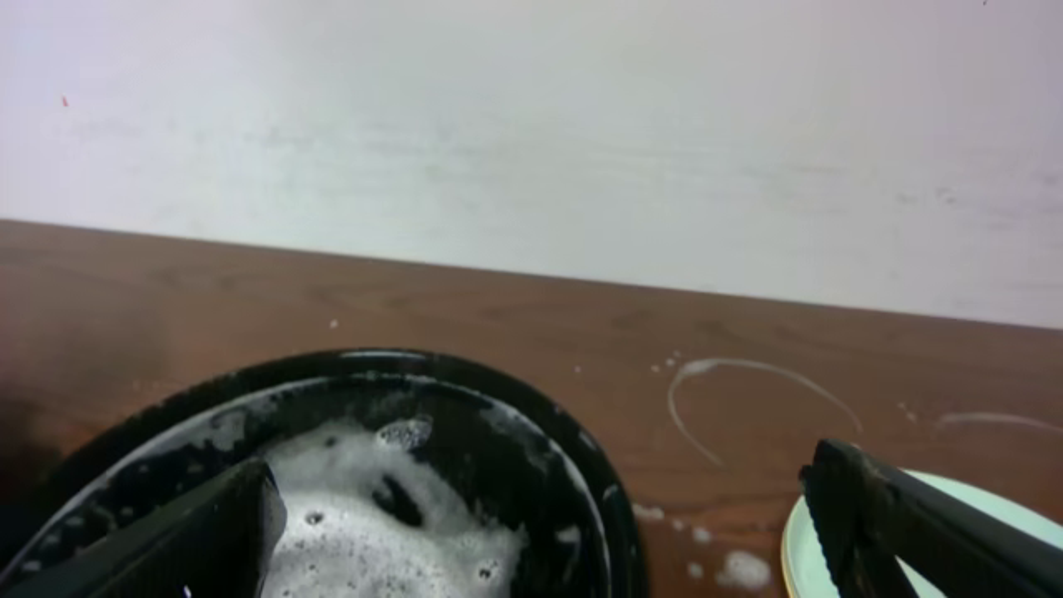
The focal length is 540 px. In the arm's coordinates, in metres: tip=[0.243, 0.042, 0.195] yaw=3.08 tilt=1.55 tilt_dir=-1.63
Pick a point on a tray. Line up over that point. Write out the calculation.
Tray: pixel (607, 500)
Going straight down, the gripper lands: below the picture
Offset right in the picture: about 0.056 m
Offset up in the picture: about 0.172 m
Picture right, in the arm's axes = (cos(yaw), sin(yaw)) = (cos(3.08), sin(3.08)) = (-0.998, 0.062)
Picture up, in the arm's axes = (-sin(yaw), cos(yaw)) = (-0.062, -0.998)
Move = offset right * picture right + offset up * picture up = 0.056 * (-0.998, 0.062) + 0.172 * (-0.062, -0.998) = (-0.067, -0.168) m
New position = tip + move = (0.243, 0.042) + (-0.067, -0.168) = (0.176, -0.126) m
Distance to move = sqrt((-0.067)^2 + (-0.168)^2) = 0.181 m
Lined up before the move (within 0.02 m)? 0.181 >= 0.02, so no
